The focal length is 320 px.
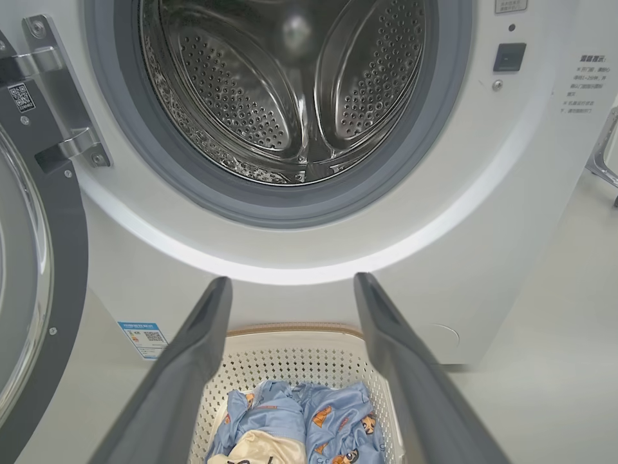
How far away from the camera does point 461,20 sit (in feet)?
0.90

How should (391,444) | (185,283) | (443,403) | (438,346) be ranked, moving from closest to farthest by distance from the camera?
(443,403), (391,444), (185,283), (438,346)

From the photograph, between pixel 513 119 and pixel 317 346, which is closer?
pixel 513 119

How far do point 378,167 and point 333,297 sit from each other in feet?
0.61

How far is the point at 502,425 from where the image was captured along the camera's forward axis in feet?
1.58

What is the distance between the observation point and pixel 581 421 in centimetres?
48.1

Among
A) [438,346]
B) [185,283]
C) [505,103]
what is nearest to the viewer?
[505,103]

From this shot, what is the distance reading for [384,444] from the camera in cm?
39.2

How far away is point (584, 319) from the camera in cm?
63.7

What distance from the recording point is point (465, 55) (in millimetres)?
294

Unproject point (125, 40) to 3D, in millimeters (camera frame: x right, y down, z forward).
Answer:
(-166, -174, 279)

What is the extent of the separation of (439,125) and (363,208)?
4.60 inches

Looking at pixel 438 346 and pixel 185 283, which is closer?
pixel 185 283

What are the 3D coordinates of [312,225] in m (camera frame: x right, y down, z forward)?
(0.004, -0.007, 0.400)

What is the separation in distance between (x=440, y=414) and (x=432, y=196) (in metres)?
0.34

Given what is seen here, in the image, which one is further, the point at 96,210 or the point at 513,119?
the point at 96,210

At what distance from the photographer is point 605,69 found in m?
0.28

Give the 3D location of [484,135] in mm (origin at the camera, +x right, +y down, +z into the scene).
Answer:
(174, -96, 330)

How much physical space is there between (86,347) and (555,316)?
96.4cm

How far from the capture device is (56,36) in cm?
26.1

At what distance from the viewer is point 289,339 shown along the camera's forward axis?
1.570 feet

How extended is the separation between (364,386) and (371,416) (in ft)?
0.13
